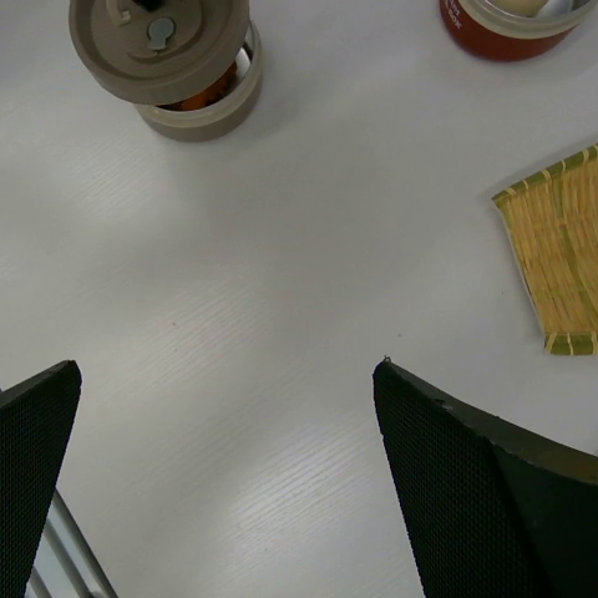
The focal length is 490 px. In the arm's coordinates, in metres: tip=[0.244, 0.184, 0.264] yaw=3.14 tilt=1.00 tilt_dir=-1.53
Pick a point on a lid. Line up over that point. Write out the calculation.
Lid: at (156, 55)
Where the gripper would land: (246, 366)
Offset right in the image ≈ -0.054 m
Offset up in the image ≈ 0.192 m
Image right, in the arm's axes = (cos(yaw), sin(yaw)) = (cos(3.14), sin(3.14)) = (-1.000, 0.002)
Image up, in the arm's axes = (-sin(yaw), cos(yaw)) = (-0.002, -1.000)
Move = offset right × image right + offset up × image up = -0.054 × (-1.000, 0.002) + 0.192 × (-0.002, -1.000) = (0.054, -0.192) m
Target = tip + move = (0.244, 0.184) + (0.054, -0.192) = (0.298, -0.008) m
Length of the move = √(0.054² + (-0.192)²) = 0.199 m
Lined up before the move (within 0.02 m)? 0.199 ≥ 0.02, so no
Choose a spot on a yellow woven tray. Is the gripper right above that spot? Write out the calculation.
Yellow woven tray: at (568, 214)
Where the gripper would land: (246, 366)
Offset right in the image ≈ 0.248 m
Offset up in the image ≈ 0.116 m
Image right, in the arm's axes = (cos(yaw), sin(yaw)) = (cos(3.14), sin(3.14)) = (-1.000, 0.002)
Image up, in the arm's axes = (-sin(yaw), cos(yaw)) = (-0.002, -1.000)
Move = offset right × image right + offset up × image up = 0.248 × (-1.000, 0.002) + 0.116 × (-0.002, -1.000) = (-0.248, -0.116) m
Target = tip + move = (0.244, 0.184) + (-0.248, -0.116) = (-0.004, 0.068) m
Length of the move = √((-0.248)² + (-0.116)²) = 0.274 m
Lined up (within 0.02 m)? 0.274 ≥ 0.02, so no
